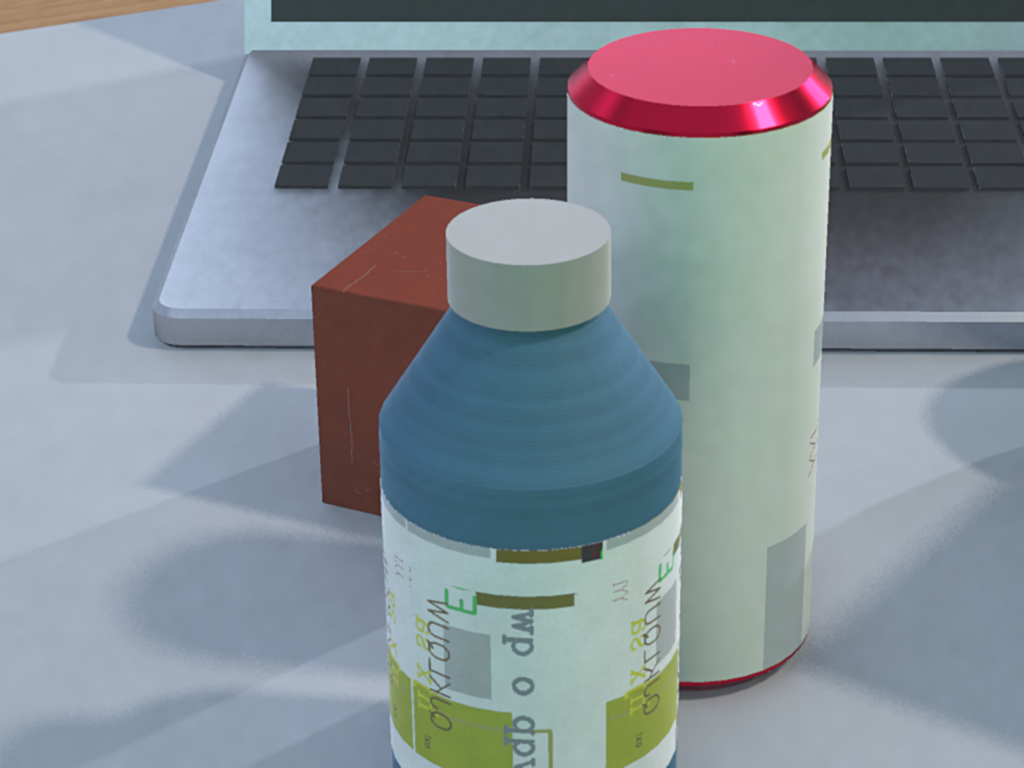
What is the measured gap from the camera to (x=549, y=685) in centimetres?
49.3

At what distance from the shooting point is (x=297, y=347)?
0.721 meters

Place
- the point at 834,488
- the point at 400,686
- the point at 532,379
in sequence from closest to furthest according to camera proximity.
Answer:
the point at 532,379, the point at 400,686, the point at 834,488

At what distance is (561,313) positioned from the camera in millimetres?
474

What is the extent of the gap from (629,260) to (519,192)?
264mm

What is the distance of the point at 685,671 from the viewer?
56.4 cm

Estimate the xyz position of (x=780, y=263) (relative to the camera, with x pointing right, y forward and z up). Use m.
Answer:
(0.053, 0.526, 0.024)

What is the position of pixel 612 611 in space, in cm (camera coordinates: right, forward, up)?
(1.9, 49.0, -4.2)

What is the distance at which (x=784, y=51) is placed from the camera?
53.7 cm

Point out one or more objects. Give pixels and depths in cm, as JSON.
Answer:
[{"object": "bottle", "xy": [531, 512], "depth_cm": 47.6}]

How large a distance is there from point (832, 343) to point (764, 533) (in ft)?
0.554

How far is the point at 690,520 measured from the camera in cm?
54.7

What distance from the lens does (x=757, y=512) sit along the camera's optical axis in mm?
550

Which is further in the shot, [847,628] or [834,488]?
[834,488]

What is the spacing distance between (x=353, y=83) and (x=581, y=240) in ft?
1.317

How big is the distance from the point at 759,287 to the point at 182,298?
0.242m

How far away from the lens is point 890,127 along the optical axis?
827 mm
